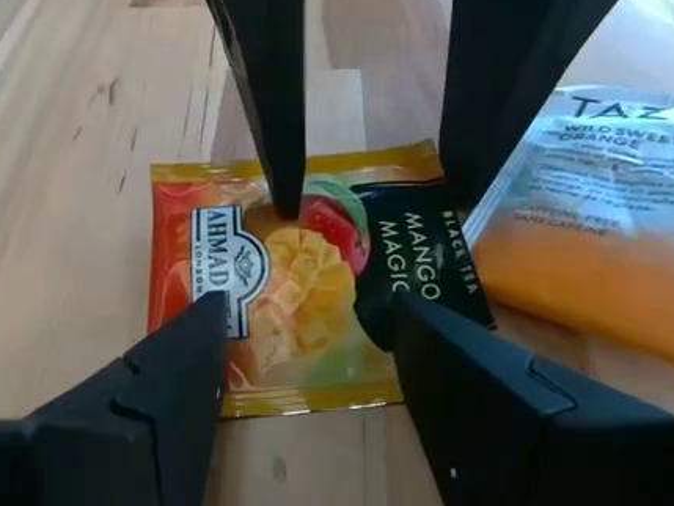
Question: Compute the distance from the fingertips to the flat yellow-red mango tea sachet located at (299, 280).
Answer: About 1.1 centimetres

